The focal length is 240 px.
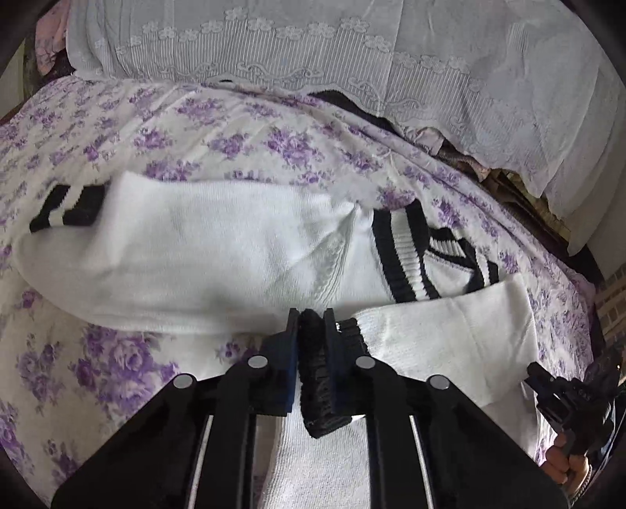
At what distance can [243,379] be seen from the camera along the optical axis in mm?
70

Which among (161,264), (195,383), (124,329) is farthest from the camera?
(161,264)

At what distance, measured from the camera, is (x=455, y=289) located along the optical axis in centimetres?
24.2

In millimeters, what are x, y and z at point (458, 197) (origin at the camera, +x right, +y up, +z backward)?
(238, 96, -323)

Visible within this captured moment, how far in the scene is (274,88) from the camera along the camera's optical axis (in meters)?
0.362

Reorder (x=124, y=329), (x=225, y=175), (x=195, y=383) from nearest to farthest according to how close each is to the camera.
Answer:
(x=195, y=383)
(x=124, y=329)
(x=225, y=175)

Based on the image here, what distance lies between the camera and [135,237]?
0.146 meters

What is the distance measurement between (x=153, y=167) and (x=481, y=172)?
2.035ft

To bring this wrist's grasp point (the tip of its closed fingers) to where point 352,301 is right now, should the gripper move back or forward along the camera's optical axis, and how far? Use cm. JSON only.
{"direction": "forward", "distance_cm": 5.6}

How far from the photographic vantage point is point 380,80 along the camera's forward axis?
36.7cm

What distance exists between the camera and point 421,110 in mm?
376

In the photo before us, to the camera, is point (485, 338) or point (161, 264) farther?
point (485, 338)

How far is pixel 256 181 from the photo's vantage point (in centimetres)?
22.3

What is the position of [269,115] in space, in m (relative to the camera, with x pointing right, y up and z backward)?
(-0.058, 0.201, -0.296)

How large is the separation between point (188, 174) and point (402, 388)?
240mm

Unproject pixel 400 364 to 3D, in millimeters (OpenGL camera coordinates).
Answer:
(69, -82, -162)

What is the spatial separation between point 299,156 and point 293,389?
10.37 inches

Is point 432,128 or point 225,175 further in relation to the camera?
point 432,128

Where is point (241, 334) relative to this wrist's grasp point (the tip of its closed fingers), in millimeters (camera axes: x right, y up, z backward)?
(-46, -17, -20)

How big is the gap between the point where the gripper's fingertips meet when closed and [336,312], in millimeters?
50

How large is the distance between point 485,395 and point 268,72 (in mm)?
605

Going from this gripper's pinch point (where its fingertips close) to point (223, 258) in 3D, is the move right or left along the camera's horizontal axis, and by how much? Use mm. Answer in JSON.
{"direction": "left", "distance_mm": 63}

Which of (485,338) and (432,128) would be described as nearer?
(485,338)

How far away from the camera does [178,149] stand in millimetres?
220

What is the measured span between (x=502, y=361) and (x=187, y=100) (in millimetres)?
548

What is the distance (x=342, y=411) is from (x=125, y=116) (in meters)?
0.433

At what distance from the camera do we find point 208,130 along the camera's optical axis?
248 millimetres
